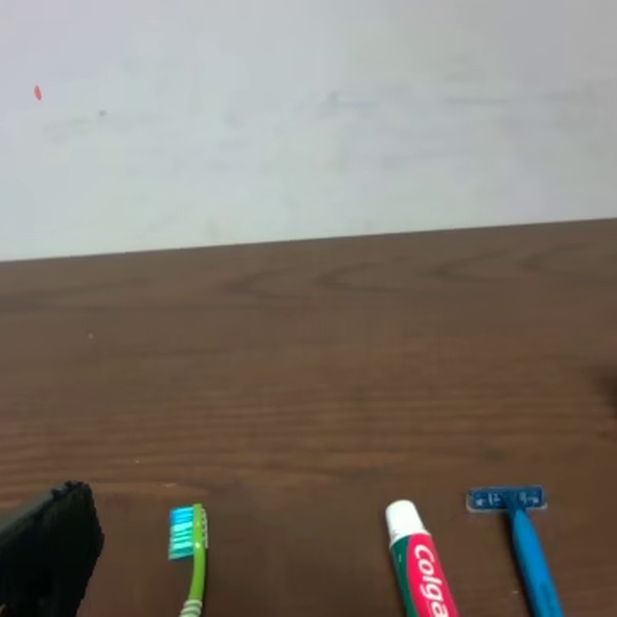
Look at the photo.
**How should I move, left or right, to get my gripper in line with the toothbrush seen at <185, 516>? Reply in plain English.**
I'm going with left.

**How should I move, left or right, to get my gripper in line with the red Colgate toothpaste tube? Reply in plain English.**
I'm going with right.

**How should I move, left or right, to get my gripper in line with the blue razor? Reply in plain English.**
I'm going with right.

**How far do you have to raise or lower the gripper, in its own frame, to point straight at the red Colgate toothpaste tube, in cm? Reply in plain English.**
Roughly 14.7 centimetres down.

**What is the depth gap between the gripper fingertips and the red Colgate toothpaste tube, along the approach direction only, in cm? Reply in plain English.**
10.4 centimetres from the fingertips.

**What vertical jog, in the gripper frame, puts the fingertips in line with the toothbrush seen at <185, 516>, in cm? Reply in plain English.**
About 15.6 centimetres down.

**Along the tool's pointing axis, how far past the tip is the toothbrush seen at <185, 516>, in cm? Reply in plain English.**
That'd be 14.5 centimetres.

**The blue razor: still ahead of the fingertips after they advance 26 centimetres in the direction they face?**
nope

